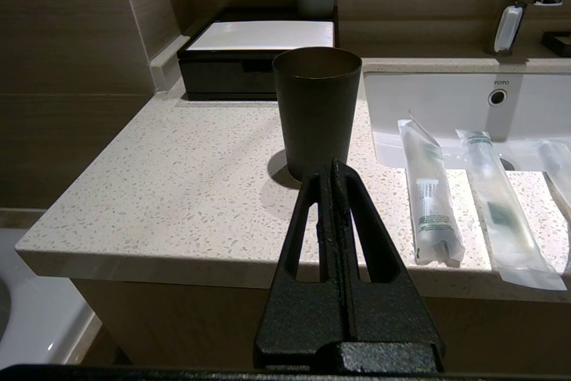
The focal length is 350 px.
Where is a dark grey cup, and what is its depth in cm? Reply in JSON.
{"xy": [316, 108], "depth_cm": 29.7}
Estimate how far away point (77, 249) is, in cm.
29.8
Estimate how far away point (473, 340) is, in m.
0.352
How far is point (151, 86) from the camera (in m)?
0.533
